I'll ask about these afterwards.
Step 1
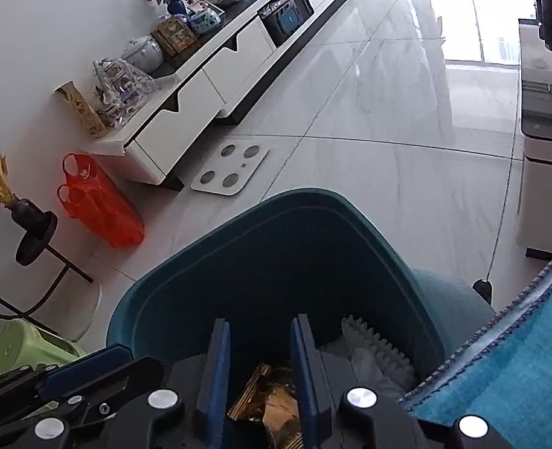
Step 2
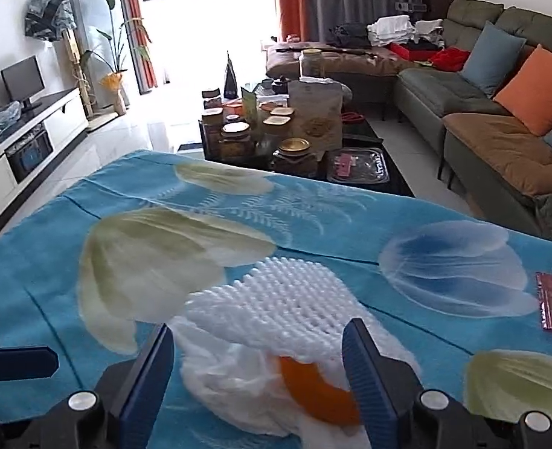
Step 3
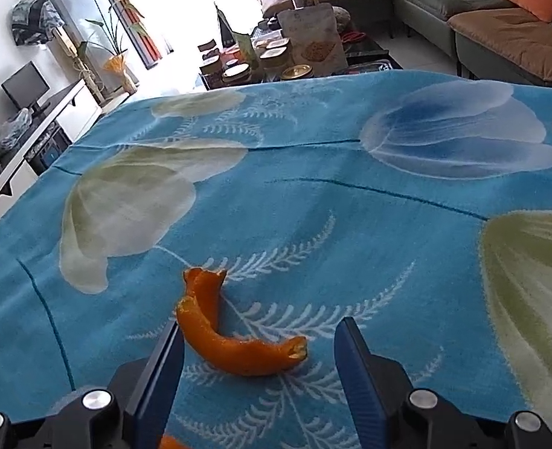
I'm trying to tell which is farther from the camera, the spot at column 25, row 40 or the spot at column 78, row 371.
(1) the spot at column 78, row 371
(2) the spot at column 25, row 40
(2) the spot at column 25, row 40
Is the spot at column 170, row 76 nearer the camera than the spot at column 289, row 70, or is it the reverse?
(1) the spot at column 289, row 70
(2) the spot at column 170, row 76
(1) the spot at column 289, row 70
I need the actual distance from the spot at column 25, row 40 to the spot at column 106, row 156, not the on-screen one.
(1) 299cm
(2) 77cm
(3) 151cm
(1) 299cm
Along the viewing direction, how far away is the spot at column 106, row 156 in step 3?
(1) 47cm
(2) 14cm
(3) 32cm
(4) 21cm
(3) 32cm
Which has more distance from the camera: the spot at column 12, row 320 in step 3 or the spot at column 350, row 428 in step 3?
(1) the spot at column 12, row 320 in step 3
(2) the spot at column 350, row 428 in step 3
(1) the spot at column 12, row 320 in step 3
